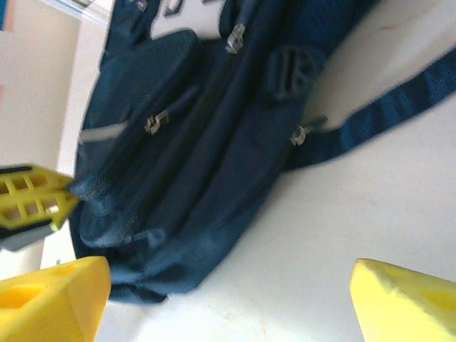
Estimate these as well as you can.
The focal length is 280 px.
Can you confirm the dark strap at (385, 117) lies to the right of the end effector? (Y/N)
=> Y
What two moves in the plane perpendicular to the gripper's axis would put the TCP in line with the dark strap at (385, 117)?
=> 0.104 m right / 0.020 m up
